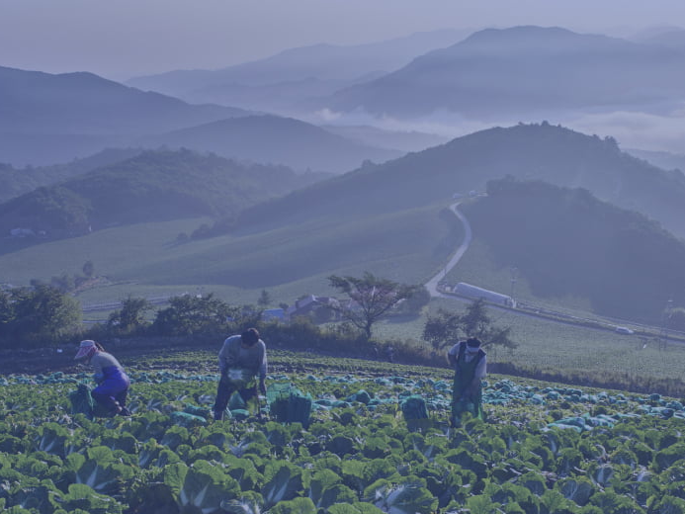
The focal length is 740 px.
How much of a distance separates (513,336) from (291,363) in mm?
38343

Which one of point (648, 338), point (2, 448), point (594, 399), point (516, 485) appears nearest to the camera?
point (516, 485)

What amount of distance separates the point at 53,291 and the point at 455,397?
3329cm

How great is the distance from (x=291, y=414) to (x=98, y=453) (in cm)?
404

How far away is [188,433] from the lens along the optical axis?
423 inches

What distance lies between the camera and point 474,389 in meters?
13.3

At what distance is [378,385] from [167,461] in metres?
12.6

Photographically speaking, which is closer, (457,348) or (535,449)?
(535,449)

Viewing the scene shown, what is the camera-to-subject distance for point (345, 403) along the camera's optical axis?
1537cm

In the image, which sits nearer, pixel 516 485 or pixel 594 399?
pixel 516 485

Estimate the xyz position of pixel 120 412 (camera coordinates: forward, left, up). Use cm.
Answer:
(1324, 400, -280)

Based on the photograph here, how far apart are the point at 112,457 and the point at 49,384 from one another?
16287 millimetres

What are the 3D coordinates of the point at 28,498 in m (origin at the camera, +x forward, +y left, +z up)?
(7.95, 3.40, -2.61)

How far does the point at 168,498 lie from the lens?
27.5 ft

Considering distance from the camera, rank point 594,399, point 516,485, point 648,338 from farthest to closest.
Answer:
1. point 648,338
2. point 594,399
3. point 516,485

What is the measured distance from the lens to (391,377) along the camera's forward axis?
95.0ft

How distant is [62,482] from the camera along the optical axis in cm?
865

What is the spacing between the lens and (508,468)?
9943 millimetres

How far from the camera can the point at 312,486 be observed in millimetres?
8492

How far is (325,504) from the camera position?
8.30m

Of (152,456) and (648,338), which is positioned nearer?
(152,456)

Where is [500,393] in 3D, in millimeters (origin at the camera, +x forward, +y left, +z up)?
(22090, -4750, -4114)

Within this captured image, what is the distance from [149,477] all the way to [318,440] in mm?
3107
